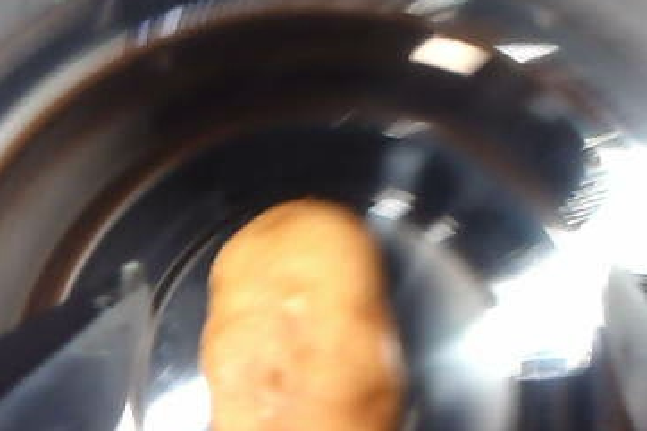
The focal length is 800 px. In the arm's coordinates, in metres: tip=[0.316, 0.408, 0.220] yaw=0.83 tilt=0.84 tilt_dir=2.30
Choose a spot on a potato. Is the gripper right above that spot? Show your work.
Potato: pixel (301, 363)
Where the gripper would land: (337, 383)
Gap right in the picture ≈ -0.010 m
Gap up in the picture ≈ 0.005 m
Picture right, in the arm's axes = (cos(yaw), sin(yaw)) = (cos(0.83), sin(0.83)) = (0.675, 0.738)
Picture up, in the arm's axes = (-sin(yaw), cos(yaw)) = (-0.738, 0.675)
Move = gap right × picture right + gap up × picture up = -0.010 × (0.675, 0.738) + 0.005 × (-0.738, 0.675) = (-0.010, -0.004) m
Target = tip + move = (0.316, 0.408) + (-0.010, -0.004) = (0.306, 0.404) m
Length of the move = √((-0.010)² + (-0.004)²) = 0.011 m
Lined up (within 0.02 m)? 0.011 < 0.02, so yes
